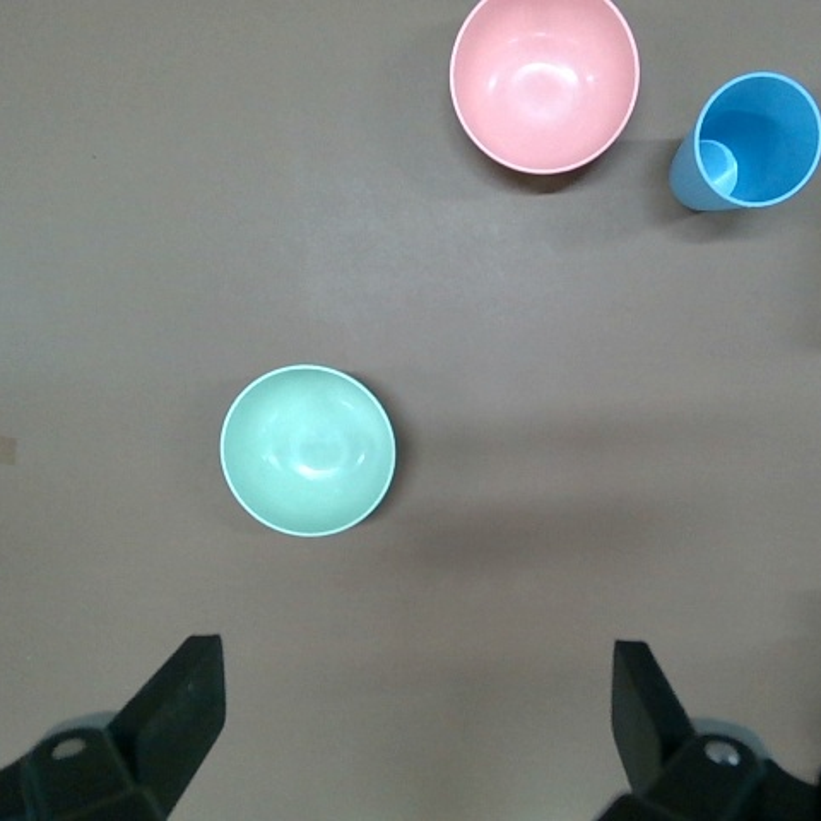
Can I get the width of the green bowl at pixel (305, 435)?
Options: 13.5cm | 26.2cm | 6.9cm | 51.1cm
13.5cm

